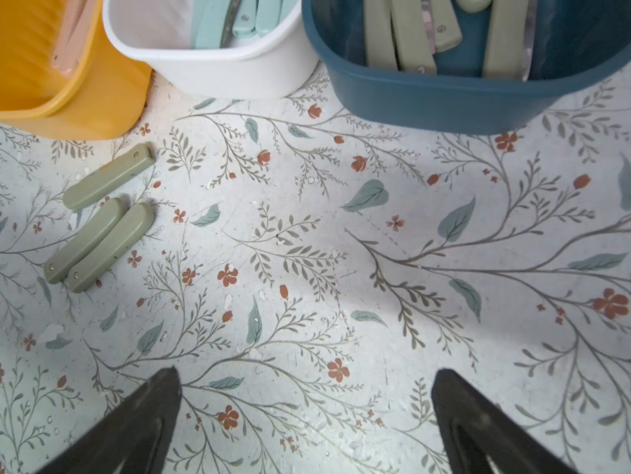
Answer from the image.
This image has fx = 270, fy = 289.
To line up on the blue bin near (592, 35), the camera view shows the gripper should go up.
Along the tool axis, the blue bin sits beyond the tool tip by 11 centimetres.
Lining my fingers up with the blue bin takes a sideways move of 16 centimetres right.
